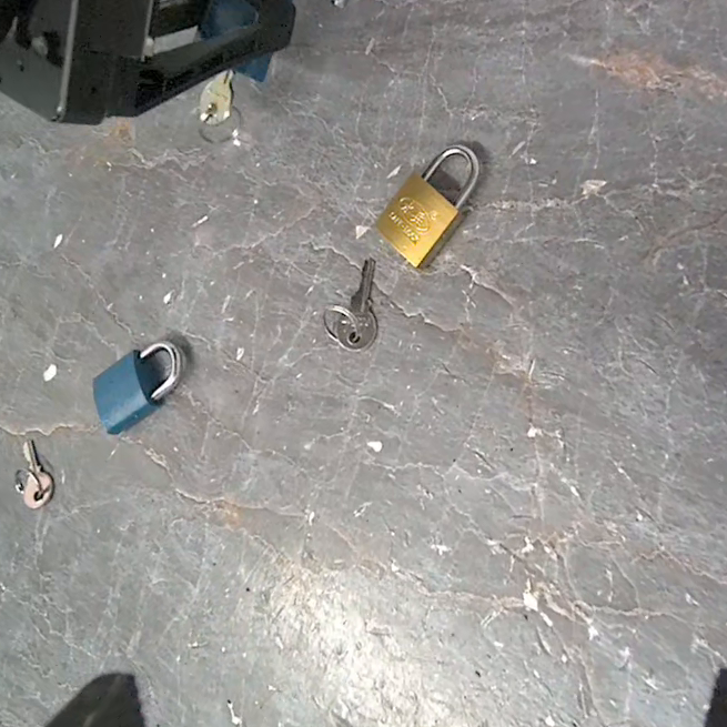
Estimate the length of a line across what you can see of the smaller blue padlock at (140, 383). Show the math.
Actual size ≈ 4.1 cm
Edges: (97, 411), (182, 356)
Size in the image = sqrt((182 - 97)^2 + (411 - 356)^2) = 101 px
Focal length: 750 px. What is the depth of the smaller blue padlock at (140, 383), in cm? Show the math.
Depth = focal length * actual size / size in the image = 750 * 4.1 / 101 = 30.4 cm
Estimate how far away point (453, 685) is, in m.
0.237
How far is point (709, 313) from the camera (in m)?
0.227
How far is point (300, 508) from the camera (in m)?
0.273
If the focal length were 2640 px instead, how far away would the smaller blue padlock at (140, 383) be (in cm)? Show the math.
Depth = focal length * actual size / size in the image = 2640 * 4.1 / 101 = 107.2 cm
